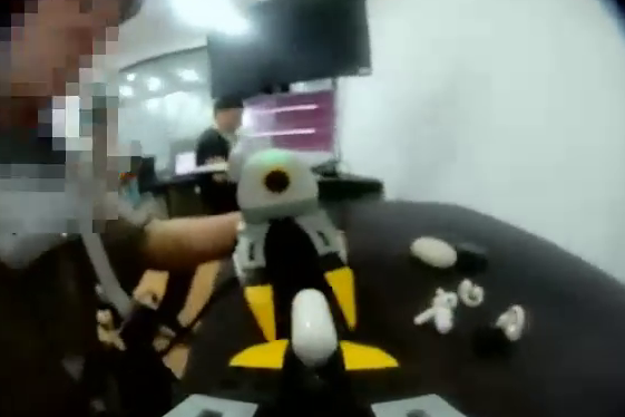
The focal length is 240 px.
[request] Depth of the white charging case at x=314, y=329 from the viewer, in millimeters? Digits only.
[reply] 110
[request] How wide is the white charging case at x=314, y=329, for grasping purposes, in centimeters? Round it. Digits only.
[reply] 2
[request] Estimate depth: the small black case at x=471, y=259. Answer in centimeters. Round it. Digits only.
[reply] 26
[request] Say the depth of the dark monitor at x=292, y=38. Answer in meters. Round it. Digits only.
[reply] 0.56
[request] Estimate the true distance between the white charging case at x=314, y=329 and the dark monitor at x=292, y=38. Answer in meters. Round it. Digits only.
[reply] 0.81
